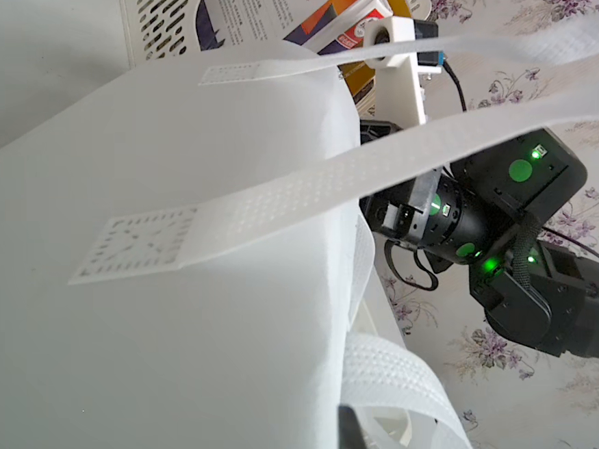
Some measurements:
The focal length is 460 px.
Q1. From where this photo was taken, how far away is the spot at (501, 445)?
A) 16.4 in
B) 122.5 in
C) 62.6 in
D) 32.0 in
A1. D

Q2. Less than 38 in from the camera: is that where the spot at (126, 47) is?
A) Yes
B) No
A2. A

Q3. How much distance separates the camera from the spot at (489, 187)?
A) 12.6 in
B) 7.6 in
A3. A

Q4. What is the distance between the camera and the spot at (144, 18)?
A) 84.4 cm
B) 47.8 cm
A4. B

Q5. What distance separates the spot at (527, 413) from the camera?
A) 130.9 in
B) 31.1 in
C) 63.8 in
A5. B

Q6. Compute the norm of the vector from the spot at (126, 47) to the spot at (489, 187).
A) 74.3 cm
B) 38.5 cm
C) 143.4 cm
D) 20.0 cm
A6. B

